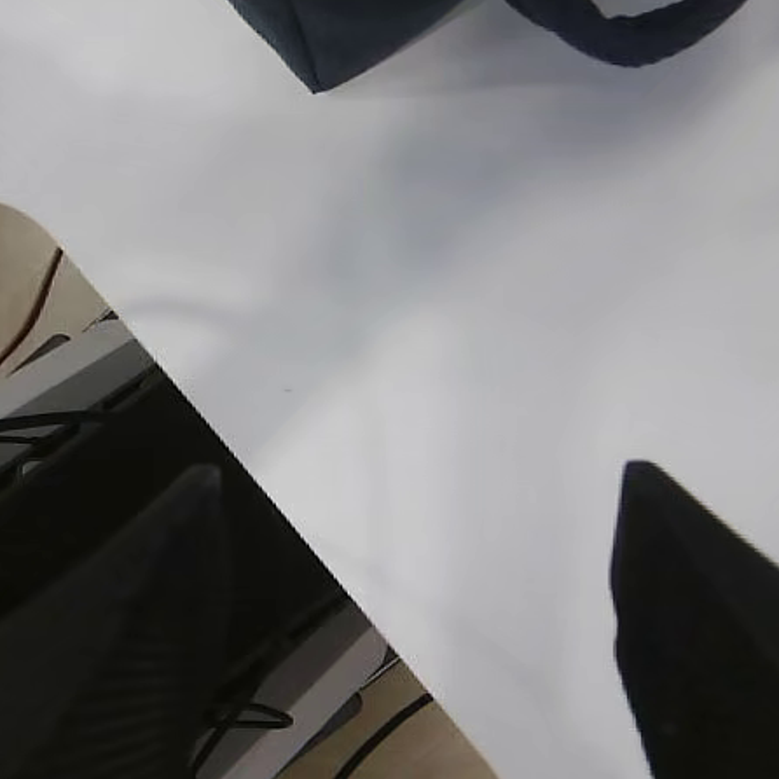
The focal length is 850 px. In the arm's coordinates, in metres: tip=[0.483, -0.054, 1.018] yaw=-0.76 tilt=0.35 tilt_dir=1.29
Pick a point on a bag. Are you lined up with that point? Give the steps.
Bag: at (385, 7)
Going straight down, the gripper lands at: (498, 335)
Error right in the image ≈ -0.035 m
Error up in the image ≈ 0.113 m
Image right, in the arm's axes = (cos(yaw), sin(yaw)) = (cos(-0.76), sin(-0.76)) = (0.725, -0.689)
Image up, in the arm's axes = (-sin(yaw), cos(yaw)) = (0.689, 0.725)
Move = error right × image right + error up × image up = -0.035 × (0.725, -0.689) + 0.113 × (0.689, 0.725) = (0.052, 0.106) m
Goal = tip + move = (0.483, -0.054) + (0.052, 0.106) = (0.535, 0.052) m
Distance to move = √(0.052² + 0.106²) = 0.118 m
Lined up (within 0.02 m)? 0.118 ≥ 0.02, so no
